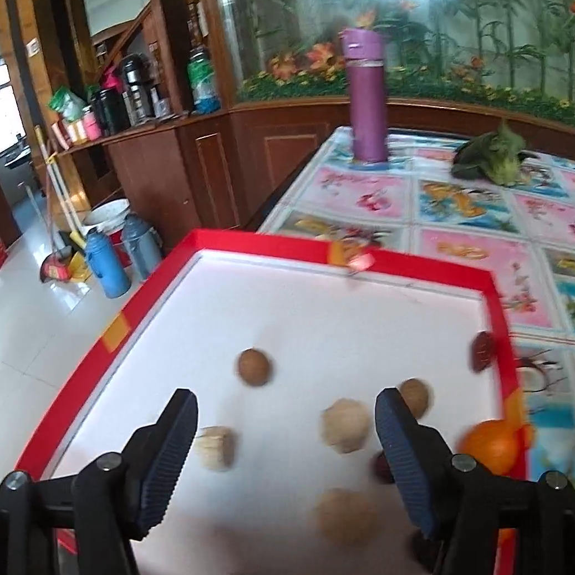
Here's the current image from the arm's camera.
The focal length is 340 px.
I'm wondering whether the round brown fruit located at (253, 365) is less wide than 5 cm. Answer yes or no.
yes
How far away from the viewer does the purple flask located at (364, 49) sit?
Approximately 38.1 cm.
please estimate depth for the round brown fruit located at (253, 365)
Somewhere near 19.2 cm.
